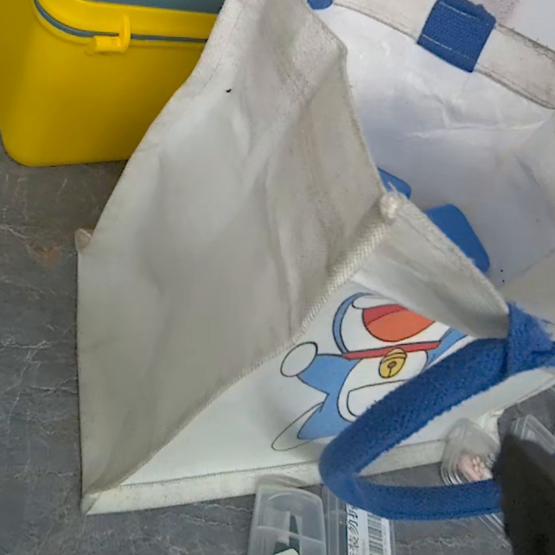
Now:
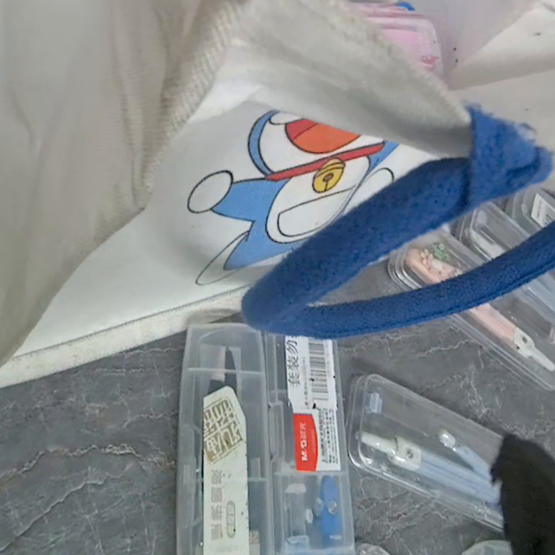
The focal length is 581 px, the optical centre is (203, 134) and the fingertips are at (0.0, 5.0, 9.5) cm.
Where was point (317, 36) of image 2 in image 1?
[417, 245]
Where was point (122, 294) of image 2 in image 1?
[214, 442]
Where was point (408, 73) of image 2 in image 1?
[470, 274]
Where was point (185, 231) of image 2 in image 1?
[275, 391]
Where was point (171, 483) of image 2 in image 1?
out of view
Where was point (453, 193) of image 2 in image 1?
[497, 361]
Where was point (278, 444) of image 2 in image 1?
out of view
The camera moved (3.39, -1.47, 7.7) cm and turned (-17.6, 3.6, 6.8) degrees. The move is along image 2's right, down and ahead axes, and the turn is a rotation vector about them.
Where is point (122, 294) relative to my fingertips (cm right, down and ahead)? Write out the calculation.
Match in image 1: (214, 442)
Lens distortion: small
Corrected for the turn = (214, 442) rotated by (17.6, -3.6, -6.8) degrees = (201, 239)
Disparity in x = 201 - 122 = 79 px
Pixels from centre = 201 - 203 = -2 px
Depth = (focal length · move right - pixels from centre · move ahead) / disparity = (581 · 3.39 - (-2) · 7.7) / 79 = (1969.59 - (-15.4)) / 79 = 1984.99 / 79 = 25.1 cm
Right of the camera ≈ -3.5 cm
Down from the camera ≈ 6.5 cm
From the fingertips = (right, down, depth) - fingertips = (-3.5, 6.5, 25.1) - (0.0, 5.0, 9.5) = (-3.5, 1.5, 15.6) cm
Would closing now pinch that exact spot? no
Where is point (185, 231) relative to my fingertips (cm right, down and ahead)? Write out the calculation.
Match in image 1: (275, 391)
Lens distortion: small
Corrected for the turn = (275, 391) rotated by (17.6, -3.6, -6.8) degrees = (251, 190)
Disparity in x = 251 - 185 = 66 px
Pixels from centre = 251 - 203 = 48 px
Depth = (focal length · move right - pixels from centre · move ahead) / disparity = (581 · 3.39 - 48 · 7.7) / 66 = (1969.59 - 369.6) / 66 = 1599.99 / 66 = 24.2 cm
Right of the camera ≈ -0.8 cm
Down from the camera ≈ 3.8 cm
From the fingertips = (right, down, depth) - fingertips = (-0.8, 3.8, 24.2) - (0.0, 5.0, 9.5) = (-0.8, -1.2, 14.7) cm
Would closing now pinch that exact spot? no
